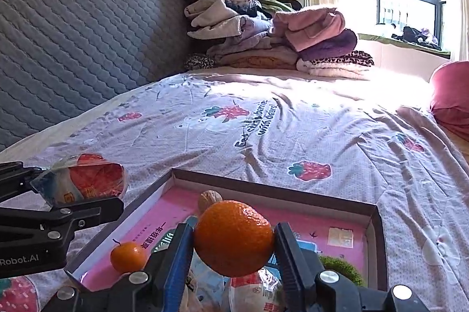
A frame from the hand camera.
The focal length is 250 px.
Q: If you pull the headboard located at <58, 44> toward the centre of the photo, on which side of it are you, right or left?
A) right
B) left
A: A)
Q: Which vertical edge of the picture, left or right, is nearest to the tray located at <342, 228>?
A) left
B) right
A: B)
